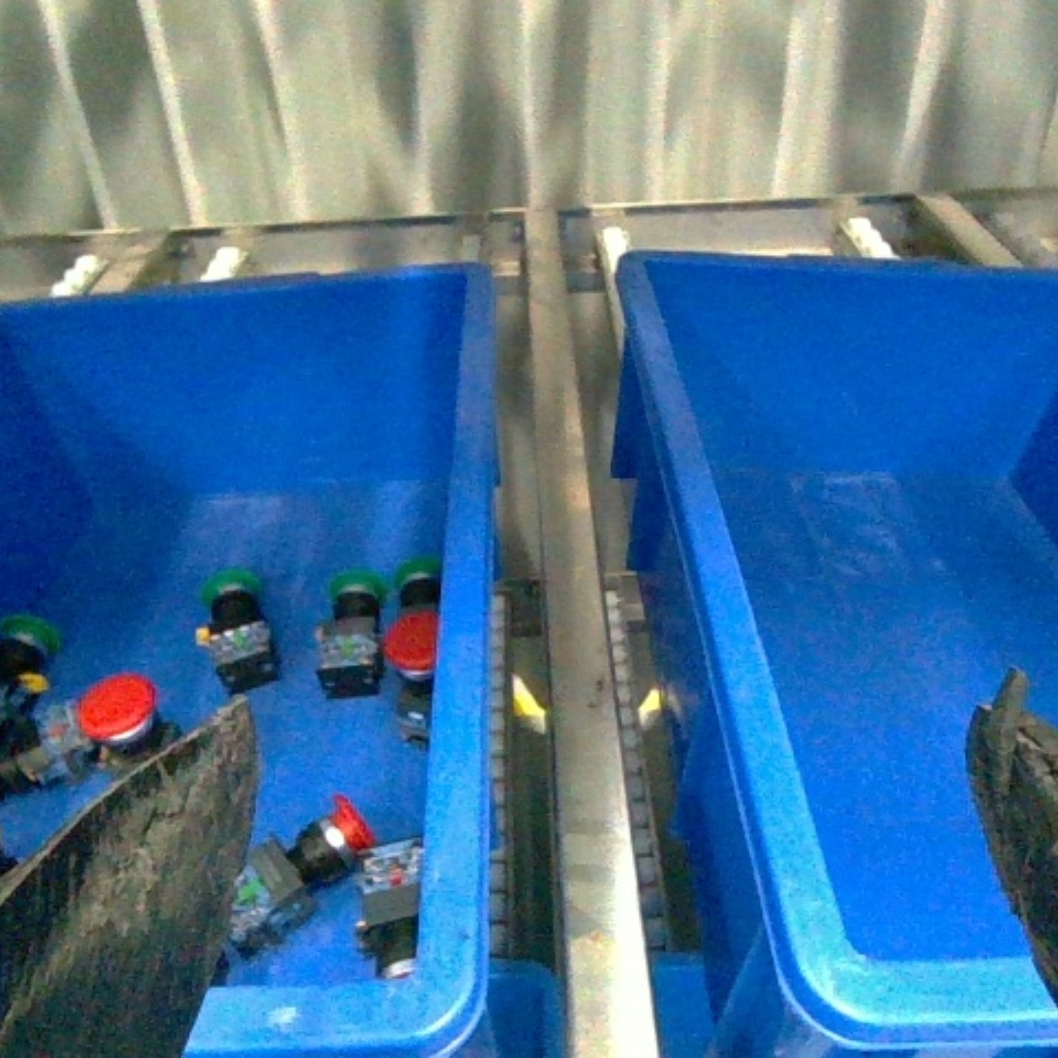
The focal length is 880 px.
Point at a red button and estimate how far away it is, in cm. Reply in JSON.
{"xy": [120, 704], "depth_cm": 47.7}
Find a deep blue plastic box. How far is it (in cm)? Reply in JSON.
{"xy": [922, 479], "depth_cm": 70.1}
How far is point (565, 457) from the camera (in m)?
0.65
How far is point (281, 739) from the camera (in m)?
0.51
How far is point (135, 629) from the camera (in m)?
0.59
